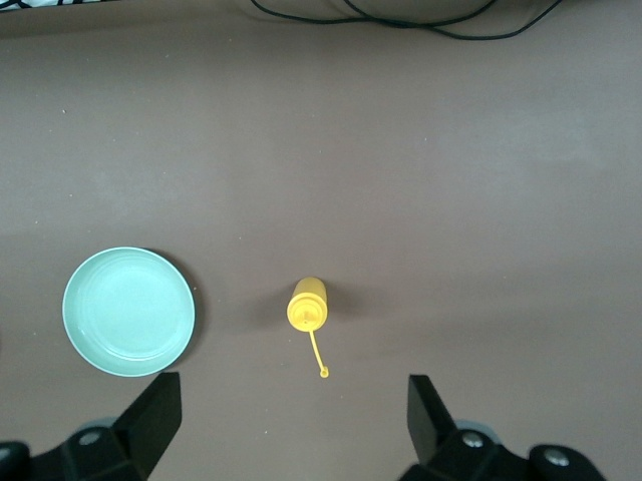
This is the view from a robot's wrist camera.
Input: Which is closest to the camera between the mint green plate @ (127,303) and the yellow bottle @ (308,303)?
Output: The yellow bottle, I think.
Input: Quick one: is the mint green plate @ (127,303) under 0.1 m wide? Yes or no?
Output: No
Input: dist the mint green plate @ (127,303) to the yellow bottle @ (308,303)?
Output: 0.319 m or so.
